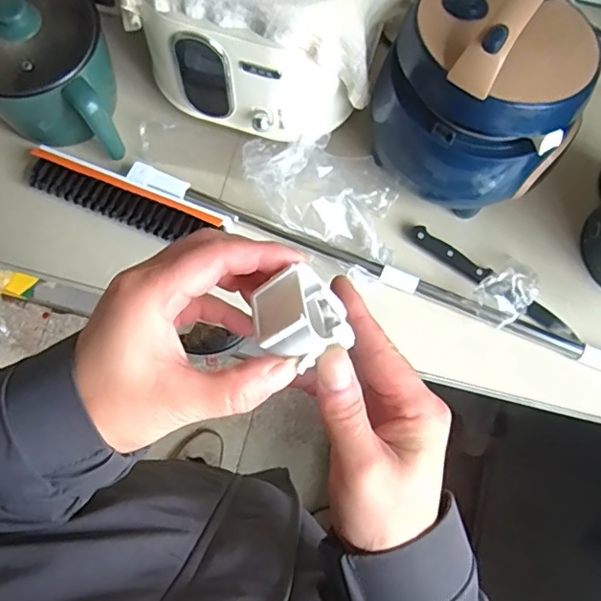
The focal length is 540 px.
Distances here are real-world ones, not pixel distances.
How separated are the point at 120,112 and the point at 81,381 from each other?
582mm

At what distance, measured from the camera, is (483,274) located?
2.171 feet

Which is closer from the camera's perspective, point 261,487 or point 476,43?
point 261,487

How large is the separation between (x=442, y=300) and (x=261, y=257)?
0.431 m

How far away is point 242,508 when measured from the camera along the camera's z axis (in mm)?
359

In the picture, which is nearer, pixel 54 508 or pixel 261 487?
pixel 54 508

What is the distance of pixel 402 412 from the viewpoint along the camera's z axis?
0.274 metres

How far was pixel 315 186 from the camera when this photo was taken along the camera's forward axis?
66.3 centimetres

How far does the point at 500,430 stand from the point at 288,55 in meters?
0.925

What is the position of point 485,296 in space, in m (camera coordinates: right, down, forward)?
(0.214, -0.005, 0.632)

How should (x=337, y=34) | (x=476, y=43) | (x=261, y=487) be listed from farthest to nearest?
(x=337, y=34), (x=476, y=43), (x=261, y=487)

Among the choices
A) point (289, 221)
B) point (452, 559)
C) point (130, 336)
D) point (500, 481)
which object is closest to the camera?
point (130, 336)

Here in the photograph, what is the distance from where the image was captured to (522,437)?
128.5cm

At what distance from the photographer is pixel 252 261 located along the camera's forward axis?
0.266 meters

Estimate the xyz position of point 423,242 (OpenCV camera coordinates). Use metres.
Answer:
(0.152, -0.071, 0.675)

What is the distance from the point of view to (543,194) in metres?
0.707

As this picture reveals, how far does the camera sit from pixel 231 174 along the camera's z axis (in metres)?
0.706

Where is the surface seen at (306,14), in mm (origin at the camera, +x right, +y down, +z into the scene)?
(6, -265, 510)

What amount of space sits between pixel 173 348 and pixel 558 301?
1.862 ft

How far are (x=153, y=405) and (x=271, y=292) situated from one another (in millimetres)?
79

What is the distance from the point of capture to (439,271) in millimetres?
668

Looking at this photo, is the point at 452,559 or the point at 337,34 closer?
the point at 452,559

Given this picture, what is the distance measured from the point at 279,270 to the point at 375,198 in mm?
436
